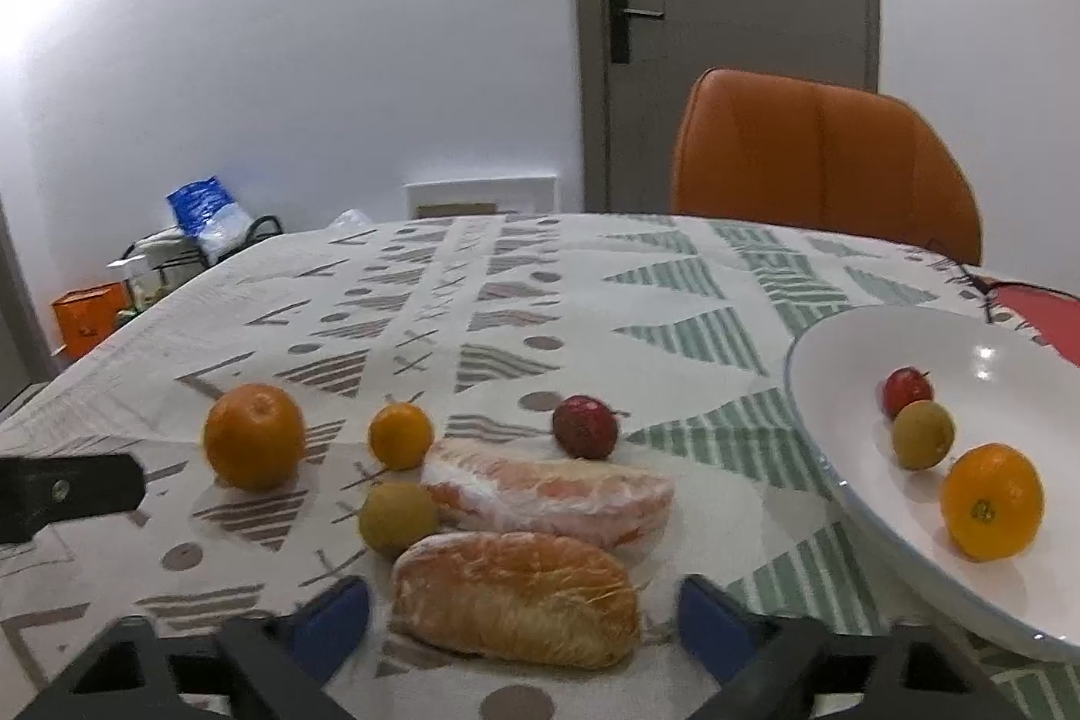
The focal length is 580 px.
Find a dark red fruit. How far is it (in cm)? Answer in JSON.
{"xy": [584, 426], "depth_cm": 20.3}
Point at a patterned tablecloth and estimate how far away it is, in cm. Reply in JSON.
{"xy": [582, 298], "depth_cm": 32.3}
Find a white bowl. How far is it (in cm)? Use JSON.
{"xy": [852, 353], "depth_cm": 21.6}
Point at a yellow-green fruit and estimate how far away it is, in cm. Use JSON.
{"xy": [396, 516], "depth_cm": 16.9}
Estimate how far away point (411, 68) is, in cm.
138.1
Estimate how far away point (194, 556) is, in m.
0.180
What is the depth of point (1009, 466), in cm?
13.4
